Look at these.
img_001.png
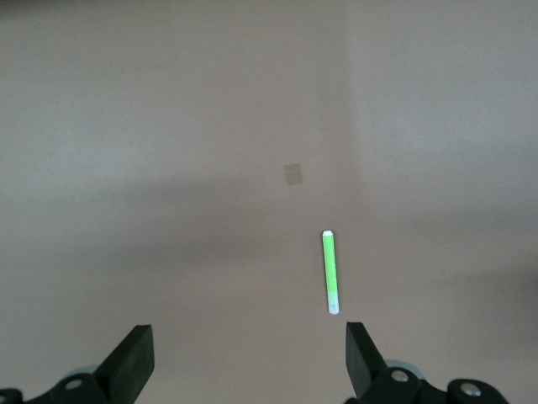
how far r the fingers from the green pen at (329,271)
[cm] The green pen at (329,271) is 35.1 cm away.
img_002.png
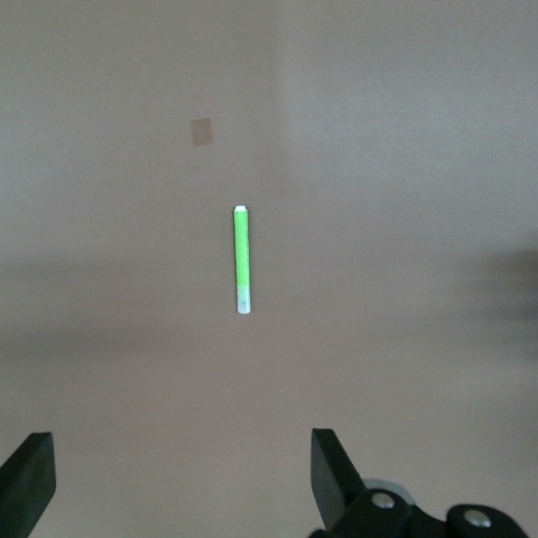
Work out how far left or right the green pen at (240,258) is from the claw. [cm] From here, 4.4 cm to the right.
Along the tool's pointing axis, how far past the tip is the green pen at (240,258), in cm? 37.5 cm along the approach axis.
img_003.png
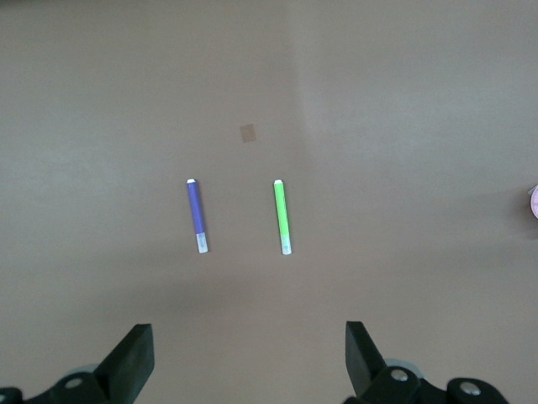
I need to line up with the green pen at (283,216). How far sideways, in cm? About 3.1 cm to the right, I think.
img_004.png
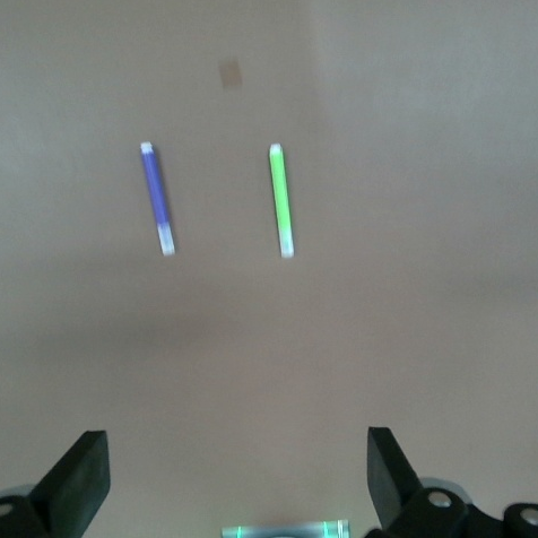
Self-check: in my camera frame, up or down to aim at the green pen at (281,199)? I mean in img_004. In the picture, up.
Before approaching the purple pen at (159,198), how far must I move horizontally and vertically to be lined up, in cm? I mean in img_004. Slide 12.5 cm to the left and 11.9 cm up.
